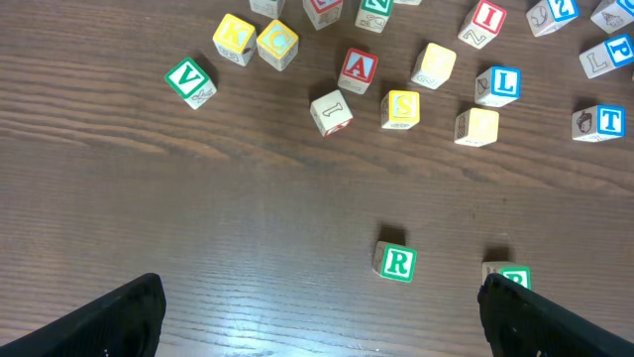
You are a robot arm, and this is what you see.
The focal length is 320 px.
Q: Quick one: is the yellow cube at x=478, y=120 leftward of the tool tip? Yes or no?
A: No.
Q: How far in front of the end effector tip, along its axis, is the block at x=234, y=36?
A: It's 25 cm.
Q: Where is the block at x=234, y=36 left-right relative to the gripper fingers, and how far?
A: Estimate: 8 cm to the left.
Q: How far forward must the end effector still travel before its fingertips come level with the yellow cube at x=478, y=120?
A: 23 cm ahead.
